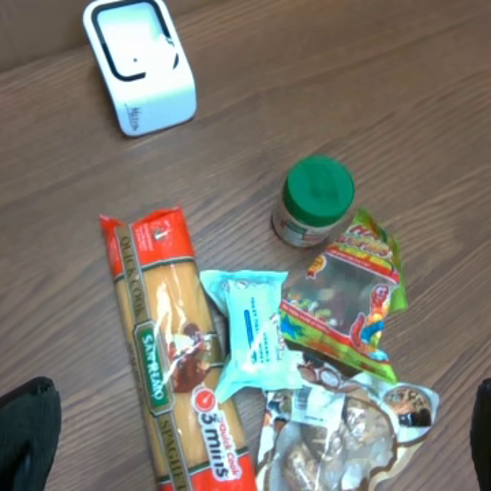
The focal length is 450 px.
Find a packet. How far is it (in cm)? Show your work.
Location: (341, 299)
Endpoints: (288, 285), (405, 300)
Size in the image = sqrt((405 - 288)^2 + (300 - 285)^2) = 118 px
Real size ≈ 11.2 cm
Depth = focal length * real size / size in the image = 450 * 11.2 / 118 = 42.7 cm
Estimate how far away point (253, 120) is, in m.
0.537
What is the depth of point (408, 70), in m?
0.603
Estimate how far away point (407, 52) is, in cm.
61.6
